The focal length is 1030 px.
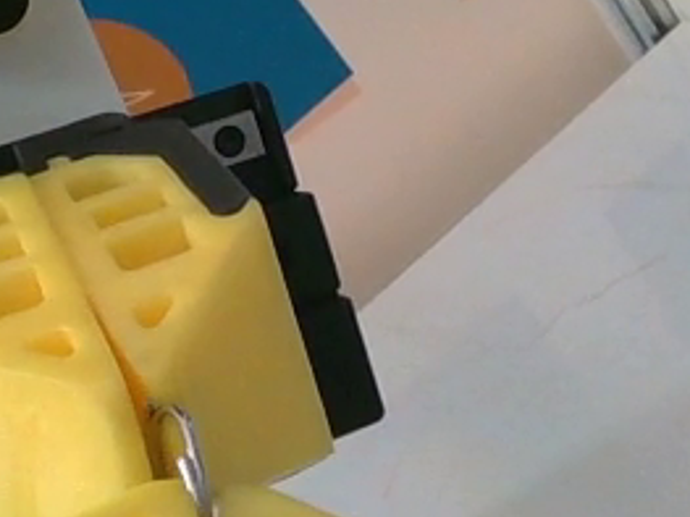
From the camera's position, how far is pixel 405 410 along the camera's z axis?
2.254ft

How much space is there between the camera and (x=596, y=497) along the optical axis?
21.24 inches

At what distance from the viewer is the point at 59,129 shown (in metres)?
0.173

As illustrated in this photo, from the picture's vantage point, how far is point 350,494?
656 mm

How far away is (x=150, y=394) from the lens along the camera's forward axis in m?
0.101

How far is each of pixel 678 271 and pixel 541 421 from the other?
12.2 centimetres

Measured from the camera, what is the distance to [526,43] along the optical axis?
2.946 ft

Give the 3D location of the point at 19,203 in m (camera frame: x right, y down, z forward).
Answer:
(-0.046, -0.008, 0.143)

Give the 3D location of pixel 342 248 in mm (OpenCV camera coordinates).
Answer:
(-4, -10, 879)

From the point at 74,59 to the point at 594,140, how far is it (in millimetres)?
677

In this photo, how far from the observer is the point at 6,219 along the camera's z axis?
14.0 cm

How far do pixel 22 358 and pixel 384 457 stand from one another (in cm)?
57.2

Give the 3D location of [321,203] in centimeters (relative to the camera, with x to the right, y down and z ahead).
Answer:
(-2.1, -4.7, 86.1)

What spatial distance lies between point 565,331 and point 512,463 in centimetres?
10.1

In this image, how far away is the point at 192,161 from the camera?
14.9 cm

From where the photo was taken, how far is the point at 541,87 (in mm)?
913
